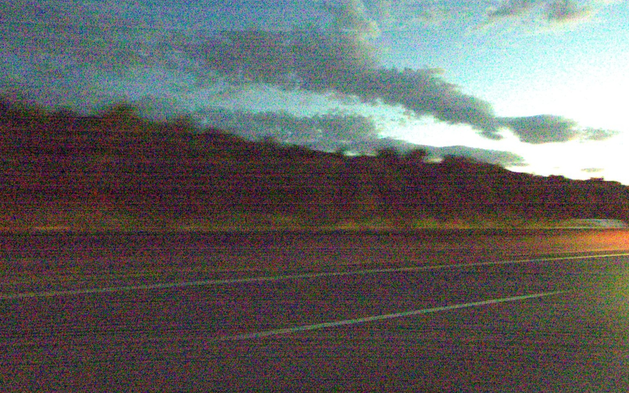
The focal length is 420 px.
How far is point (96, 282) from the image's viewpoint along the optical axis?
26.5ft

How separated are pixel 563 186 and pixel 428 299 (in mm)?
69834

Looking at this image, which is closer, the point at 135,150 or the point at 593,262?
the point at 593,262

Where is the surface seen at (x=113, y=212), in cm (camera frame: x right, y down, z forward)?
(-1485, 116, 3077)

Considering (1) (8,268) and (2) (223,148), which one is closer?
(1) (8,268)

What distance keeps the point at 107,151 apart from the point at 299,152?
19.4 metres

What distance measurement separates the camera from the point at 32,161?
32911 mm

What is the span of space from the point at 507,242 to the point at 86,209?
28.1m

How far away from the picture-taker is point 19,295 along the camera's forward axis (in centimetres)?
671

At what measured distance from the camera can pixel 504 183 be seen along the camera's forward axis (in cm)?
5714

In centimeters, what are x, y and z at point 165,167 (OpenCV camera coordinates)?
(-1181, -223, 3319)

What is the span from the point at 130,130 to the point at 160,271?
2754cm

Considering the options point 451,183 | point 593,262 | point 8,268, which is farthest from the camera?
point 451,183

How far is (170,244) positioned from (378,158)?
142ft

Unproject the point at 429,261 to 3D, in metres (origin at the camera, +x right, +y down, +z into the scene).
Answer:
(3.45, 1.88, 12.48)

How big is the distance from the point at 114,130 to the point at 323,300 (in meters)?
31.1

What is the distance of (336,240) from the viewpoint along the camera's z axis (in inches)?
450

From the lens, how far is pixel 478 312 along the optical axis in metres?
6.28

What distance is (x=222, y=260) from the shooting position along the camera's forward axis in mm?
9670

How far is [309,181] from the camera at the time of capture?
39.3 m

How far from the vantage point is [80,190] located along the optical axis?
2999 centimetres

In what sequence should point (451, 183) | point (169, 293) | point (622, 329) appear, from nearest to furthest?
point (622, 329)
point (169, 293)
point (451, 183)
